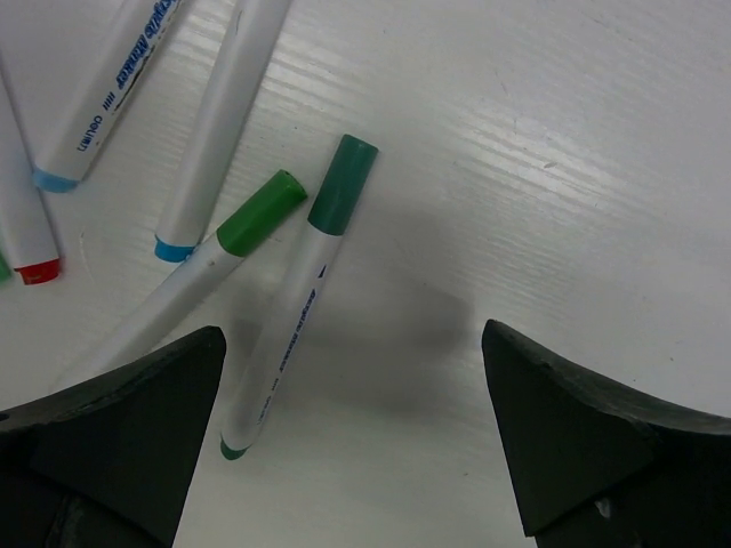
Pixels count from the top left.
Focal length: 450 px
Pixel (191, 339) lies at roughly 12.8 cm from the camera.
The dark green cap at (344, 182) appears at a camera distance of 14.2 cm.
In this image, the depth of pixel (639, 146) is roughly 14.8 cm.
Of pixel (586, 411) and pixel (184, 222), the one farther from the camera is pixel (184, 222).
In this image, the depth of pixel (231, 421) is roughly 16.9 cm.
